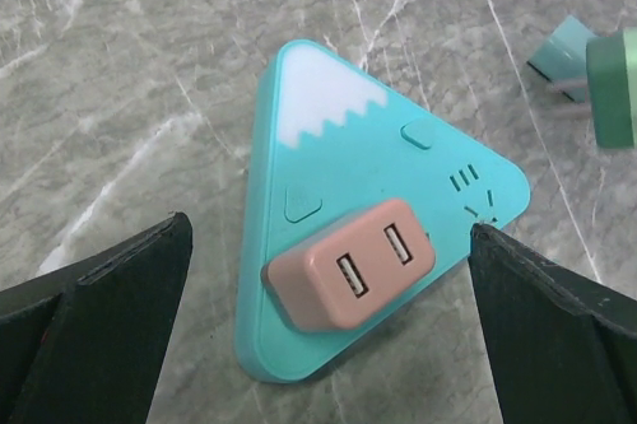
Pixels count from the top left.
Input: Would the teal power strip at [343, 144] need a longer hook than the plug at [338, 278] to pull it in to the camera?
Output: yes
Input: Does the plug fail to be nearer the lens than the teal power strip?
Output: no
